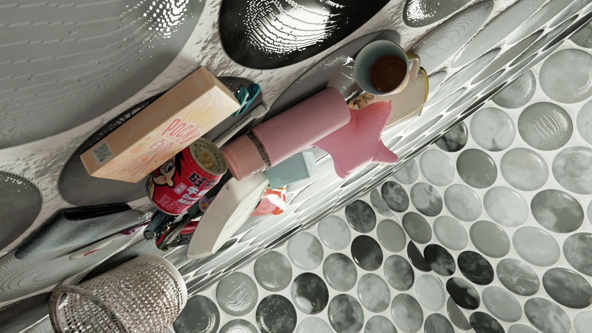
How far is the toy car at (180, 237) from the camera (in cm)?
87.6
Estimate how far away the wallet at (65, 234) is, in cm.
57.0
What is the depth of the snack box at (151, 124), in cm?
45.4
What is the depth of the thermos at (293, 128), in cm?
65.3
